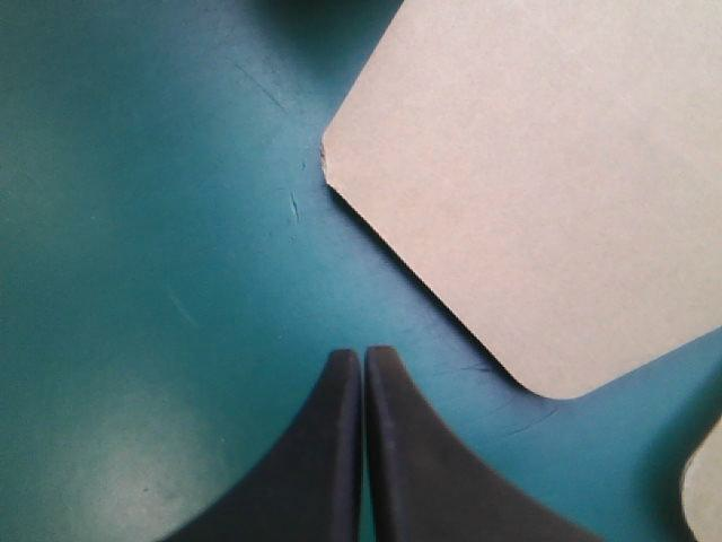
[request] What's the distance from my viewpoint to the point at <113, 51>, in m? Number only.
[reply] 0.220
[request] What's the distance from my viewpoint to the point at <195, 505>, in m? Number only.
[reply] 0.188
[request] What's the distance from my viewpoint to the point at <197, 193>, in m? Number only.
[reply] 0.209
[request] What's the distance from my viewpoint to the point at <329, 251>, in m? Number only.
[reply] 0.204
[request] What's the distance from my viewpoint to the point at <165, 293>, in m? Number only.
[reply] 0.202
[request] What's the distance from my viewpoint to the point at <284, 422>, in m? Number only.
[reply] 0.193
